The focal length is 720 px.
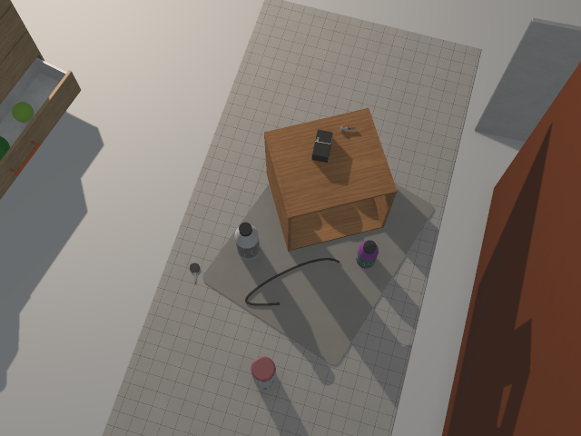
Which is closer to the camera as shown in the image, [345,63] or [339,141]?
[339,141]

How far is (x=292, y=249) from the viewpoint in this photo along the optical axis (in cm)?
175.5

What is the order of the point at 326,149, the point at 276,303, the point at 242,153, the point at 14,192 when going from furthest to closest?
1. the point at 14,192
2. the point at 242,153
3. the point at 276,303
4. the point at 326,149

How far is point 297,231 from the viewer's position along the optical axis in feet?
5.811

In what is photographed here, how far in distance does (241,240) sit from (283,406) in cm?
39.1

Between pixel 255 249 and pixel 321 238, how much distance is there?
6.91 inches

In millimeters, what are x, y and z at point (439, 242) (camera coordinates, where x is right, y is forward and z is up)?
(552, 2646, -89)

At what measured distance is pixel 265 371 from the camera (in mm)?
1527

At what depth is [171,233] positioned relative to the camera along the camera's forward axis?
2653 millimetres

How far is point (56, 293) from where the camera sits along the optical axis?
257.0cm

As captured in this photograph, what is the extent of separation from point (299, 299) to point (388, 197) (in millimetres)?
329

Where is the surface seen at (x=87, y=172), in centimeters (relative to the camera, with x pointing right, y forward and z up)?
(-77.6, 274.0, 17.5)

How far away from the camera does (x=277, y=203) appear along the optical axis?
1728 millimetres

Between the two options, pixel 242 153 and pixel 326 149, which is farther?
pixel 242 153

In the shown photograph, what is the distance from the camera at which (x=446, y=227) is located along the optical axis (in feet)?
8.748

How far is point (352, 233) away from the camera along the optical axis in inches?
69.65

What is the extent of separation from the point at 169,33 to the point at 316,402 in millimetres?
1868

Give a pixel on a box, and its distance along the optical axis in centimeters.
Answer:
[322, 145], 157.3 centimeters
